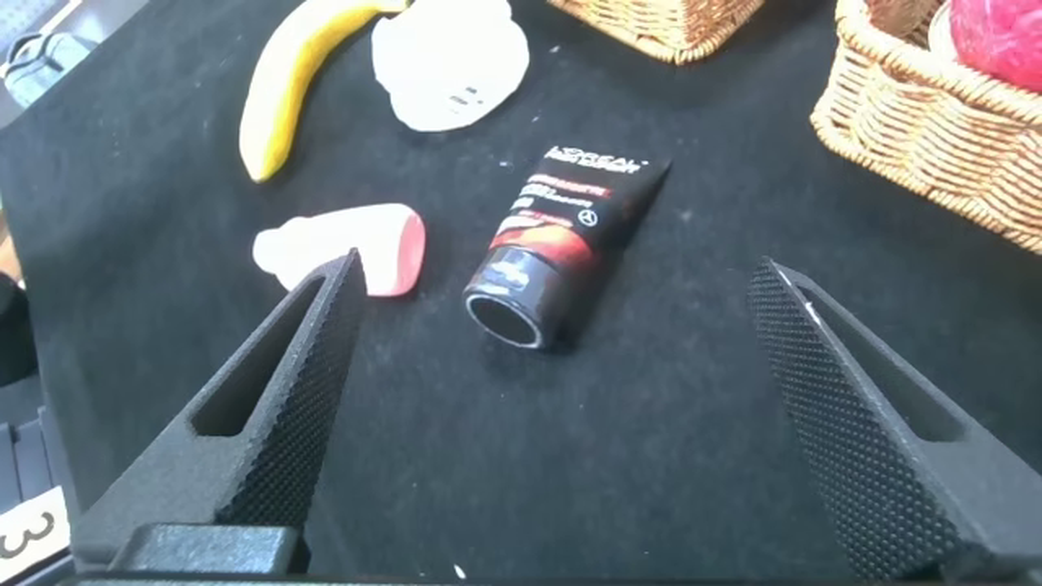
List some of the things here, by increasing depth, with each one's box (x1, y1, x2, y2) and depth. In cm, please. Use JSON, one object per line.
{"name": "wicker basket", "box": [811, 0, 1042, 252], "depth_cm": 20.5}
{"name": "white plastic object", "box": [928, 2, 957, 62], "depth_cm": 20.7}
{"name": "black cosmetic tube", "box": [464, 146, 669, 348], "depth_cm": 26.5}
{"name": "white plastic object", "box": [252, 203, 425, 296], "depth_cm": 29.8}
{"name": "white plastic object", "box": [371, 0, 529, 132], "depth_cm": 33.6}
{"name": "yellow banana", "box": [239, 0, 407, 182], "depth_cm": 40.1}

